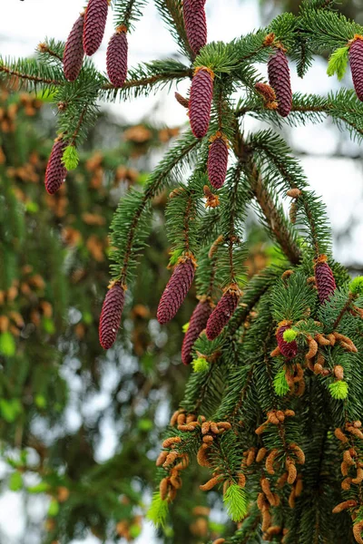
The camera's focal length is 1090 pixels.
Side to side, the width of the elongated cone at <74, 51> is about 1.5 cm.
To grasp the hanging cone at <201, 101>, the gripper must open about 1.6 cm.
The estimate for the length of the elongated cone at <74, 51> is 5.4 cm.
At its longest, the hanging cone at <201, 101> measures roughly 5.2 cm.
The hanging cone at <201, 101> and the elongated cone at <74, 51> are 12.2 cm apart.
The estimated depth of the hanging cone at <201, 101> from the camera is 80.8 cm.
